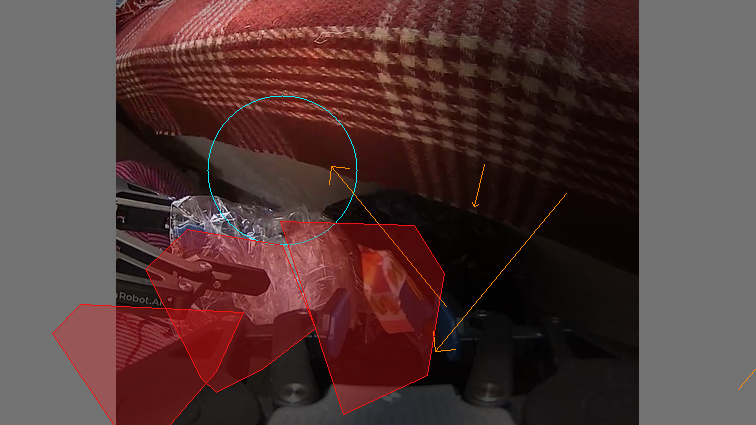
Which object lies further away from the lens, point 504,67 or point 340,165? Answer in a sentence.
The more distant is point 340,165.
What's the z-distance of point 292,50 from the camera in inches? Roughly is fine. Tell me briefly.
Estimated at 6 inches.
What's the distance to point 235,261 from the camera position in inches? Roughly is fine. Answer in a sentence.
It's about 8 inches away.
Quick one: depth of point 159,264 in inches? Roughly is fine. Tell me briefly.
Depth: 6 inches.
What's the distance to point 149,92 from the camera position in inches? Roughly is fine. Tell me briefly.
About 12 inches from the camera.
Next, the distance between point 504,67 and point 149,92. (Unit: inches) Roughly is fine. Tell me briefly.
Straight line: 15 inches.
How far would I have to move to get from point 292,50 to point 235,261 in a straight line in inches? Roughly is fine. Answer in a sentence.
It's about 5 inches.
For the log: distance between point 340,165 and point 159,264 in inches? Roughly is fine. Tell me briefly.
6 inches or so.
